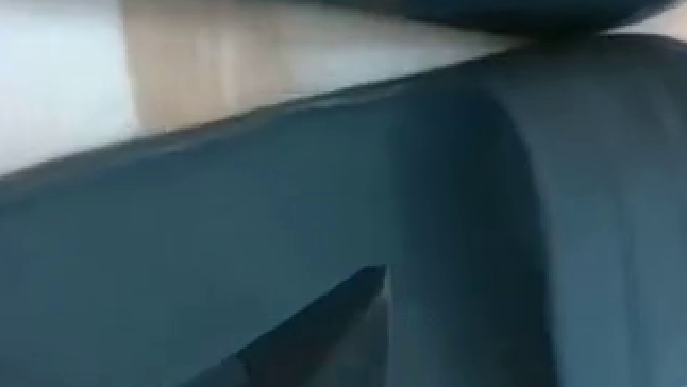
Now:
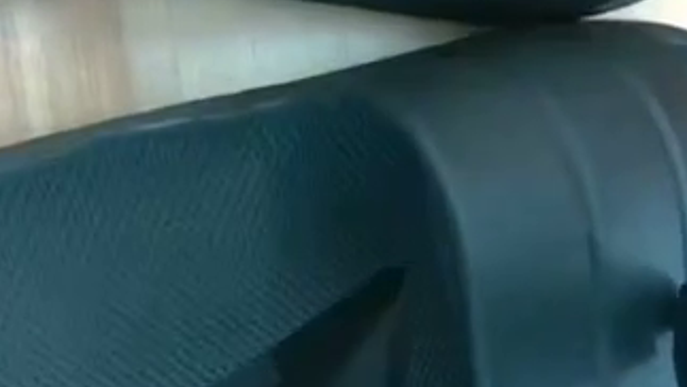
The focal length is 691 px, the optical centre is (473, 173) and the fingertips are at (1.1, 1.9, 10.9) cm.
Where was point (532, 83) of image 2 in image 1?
[576, 71]
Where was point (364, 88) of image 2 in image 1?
[469, 80]
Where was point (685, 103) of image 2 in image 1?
out of view
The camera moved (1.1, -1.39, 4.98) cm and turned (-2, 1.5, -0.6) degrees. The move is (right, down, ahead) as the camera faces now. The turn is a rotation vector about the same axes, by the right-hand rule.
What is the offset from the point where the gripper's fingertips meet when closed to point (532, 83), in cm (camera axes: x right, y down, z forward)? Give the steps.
Match in image 1: (576, 71)
Lens distortion: small
Corrected for the turn = (576, 71) rotated by (2, -1.5, 0.6) degrees = (559, 48)
Disparity in y = 48 − 83 = -35 px
Pixels from centre = 48 − 173 = -125 px
Depth = (focal length × move down − pixels from centre × move ahead) ÷ disparity = (691 × (-1.39) − (-125) × 4.98) ÷ (-35) = (-960.49 − (-622.5)) ÷ (-35) = -337.99 ÷ (-35) = 9.7 cm
Right of the camera = (x − centre x) × depth ÷ focal length = (532 − 473) × 9.7 ÷ 691 = 0.8 cm
Down from the camera = (y − centre y) × depth ÷ focal length = (83 − 173) × 9.7 ÷ 691 = -1.3 cm
From the fingertips = (right, down, depth) − fingertips = (0.8, -1.3, 9.7) − (1.1, 1.9, 10.9) = (-0.3, -3.2, -1.2) cm
Between the fingers? no
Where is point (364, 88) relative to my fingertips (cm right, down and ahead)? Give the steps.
Match in image 1: (469, 80)
Lens distortion: small
Corrected for the turn = (469, 80) rotated by (2, -1.5, 0.6) degrees = (452, 55)
Disparity in x = 452 − 364 = 88 px
Pixels from centre = 452 − 473 = -21 px
Depth = (focal length × move right − pixels from centre × move ahead) ÷ disparity = (691 × 1.1 − (-21) × 4.98) ÷ 88 = (760.1 − (-104.58)) ÷ 88 = 864.68 ÷ 88 = 9.8 cm
Right of the camera = (x − centre x) × depth ÷ focal length = (364 − 473) × 9.8 ÷ 691 = -1.5 cm
Down from the camera = (y − centre y) × depth ÷ focal length = (88 − 173) × 9.8 ÷ 691 = -1.2 cm
From the fingertips = (right, down, depth) − fingertips = (-1.5, -1.2, 9.8) − (1.1, 1.9, 10.9) = (-2.6, -3.1, -1.1) cm
Between the fingers? no
